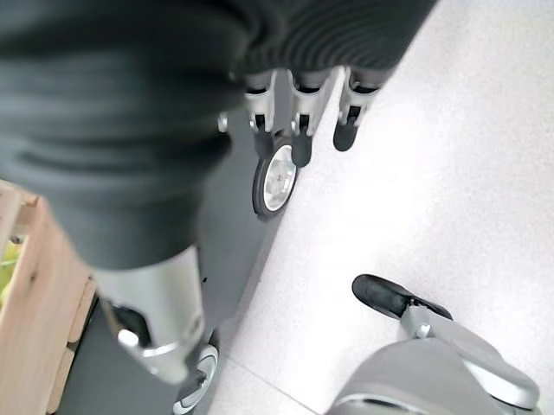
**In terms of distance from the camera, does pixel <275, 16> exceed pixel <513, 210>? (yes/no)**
no

